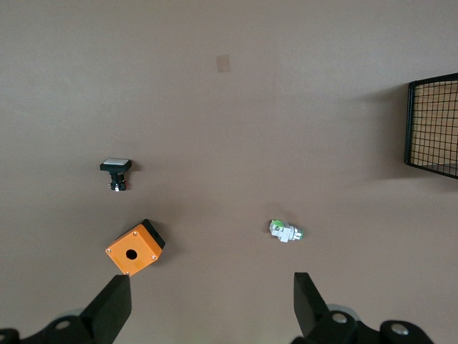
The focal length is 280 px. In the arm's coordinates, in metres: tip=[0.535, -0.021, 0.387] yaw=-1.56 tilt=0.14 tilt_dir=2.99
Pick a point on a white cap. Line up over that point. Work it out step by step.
White cap: at (117, 162)
Going straight down, the gripper lands at: (230, 161)
Offset right in the picture ≈ -0.218 m
Offset up in the picture ≈ 0.007 m
Picture right, in the arm's axes = (cos(yaw), sin(yaw)) = (cos(-1.56), sin(-1.56)) = (0.011, -1.000)
Picture up, in the arm's axes = (-sin(yaw), cos(yaw)) = (1.000, 0.011)
Move = offset right * picture right + offset up * picture up = -0.218 * (0.011, -1.000) + 0.007 * (1.000, 0.011) = (0.005, 0.218) m
Target = tip + move = (0.535, -0.021) + (0.005, 0.218) = (0.540, 0.197) m
Distance to move = sqrt(0.005^2 + 0.218^2) = 0.218 m
Lined up to begin with (within 0.02 m)? 0.218 >= 0.02, so no
